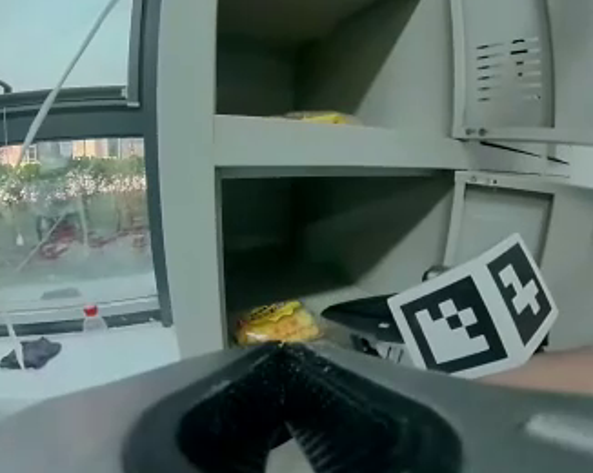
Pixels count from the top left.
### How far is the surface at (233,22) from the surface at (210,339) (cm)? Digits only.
46.7

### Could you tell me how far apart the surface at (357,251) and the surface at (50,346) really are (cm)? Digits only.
90.0

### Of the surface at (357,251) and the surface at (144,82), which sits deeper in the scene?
surface at (144,82)

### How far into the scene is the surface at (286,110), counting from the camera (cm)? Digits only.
56.4

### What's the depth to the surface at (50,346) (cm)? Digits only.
61.9

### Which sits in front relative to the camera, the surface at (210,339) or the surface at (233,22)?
surface at (210,339)

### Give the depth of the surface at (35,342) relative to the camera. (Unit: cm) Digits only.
61.6

